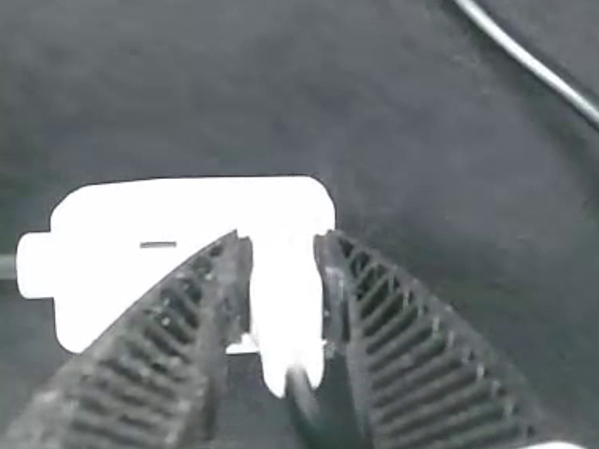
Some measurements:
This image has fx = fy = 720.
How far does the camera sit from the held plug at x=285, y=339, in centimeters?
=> 12.1
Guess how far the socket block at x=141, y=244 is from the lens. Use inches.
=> 5.2
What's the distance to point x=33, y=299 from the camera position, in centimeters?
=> 14.4
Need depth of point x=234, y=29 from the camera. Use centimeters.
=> 13.3
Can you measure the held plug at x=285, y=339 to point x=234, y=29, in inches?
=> 2.3
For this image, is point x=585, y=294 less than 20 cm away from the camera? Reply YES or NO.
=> YES.
